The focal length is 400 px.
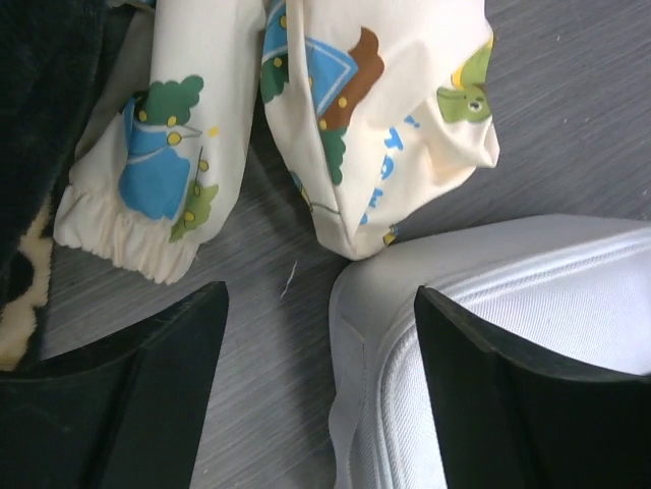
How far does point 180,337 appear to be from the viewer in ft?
0.333

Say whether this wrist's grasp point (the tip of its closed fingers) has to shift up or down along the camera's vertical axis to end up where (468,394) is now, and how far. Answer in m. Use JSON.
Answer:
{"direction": "down", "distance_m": 0.018}

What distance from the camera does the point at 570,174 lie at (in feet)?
0.987

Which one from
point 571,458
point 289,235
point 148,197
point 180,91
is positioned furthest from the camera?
point 289,235

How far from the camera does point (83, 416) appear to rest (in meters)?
0.061

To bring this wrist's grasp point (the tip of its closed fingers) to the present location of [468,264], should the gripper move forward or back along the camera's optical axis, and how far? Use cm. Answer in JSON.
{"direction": "forward", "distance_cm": 3.6}

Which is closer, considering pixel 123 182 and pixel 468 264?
pixel 123 182

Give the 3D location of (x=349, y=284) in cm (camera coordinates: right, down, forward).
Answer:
(1.3, 2.1, 21.7)

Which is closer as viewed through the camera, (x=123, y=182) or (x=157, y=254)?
(x=123, y=182)

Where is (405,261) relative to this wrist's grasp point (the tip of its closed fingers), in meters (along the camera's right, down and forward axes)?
(0.044, -0.009, 0.057)

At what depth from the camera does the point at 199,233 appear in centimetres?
18.9

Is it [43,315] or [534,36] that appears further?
[534,36]

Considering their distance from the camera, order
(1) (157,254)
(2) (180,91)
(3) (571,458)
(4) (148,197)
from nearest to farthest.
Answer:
1. (3) (571,458)
2. (2) (180,91)
3. (4) (148,197)
4. (1) (157,254)

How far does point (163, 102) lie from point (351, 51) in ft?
0.243

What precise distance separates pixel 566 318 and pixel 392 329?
8.7 cm

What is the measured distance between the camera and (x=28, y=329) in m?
0.190

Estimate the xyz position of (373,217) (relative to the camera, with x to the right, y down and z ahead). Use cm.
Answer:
(2.5, -1.5, 20.9)

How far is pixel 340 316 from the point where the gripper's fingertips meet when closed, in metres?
0.074

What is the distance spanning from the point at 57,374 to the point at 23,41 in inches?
3.19

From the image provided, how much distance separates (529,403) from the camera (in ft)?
0.221

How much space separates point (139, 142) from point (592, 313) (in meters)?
0.214

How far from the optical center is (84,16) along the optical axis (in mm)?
123

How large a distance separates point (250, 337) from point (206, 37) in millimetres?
161

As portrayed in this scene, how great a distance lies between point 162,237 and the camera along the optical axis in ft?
0.601

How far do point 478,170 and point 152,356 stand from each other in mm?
249

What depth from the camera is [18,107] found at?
0.332 ft

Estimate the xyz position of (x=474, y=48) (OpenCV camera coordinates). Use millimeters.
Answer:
(65, -87, 173)
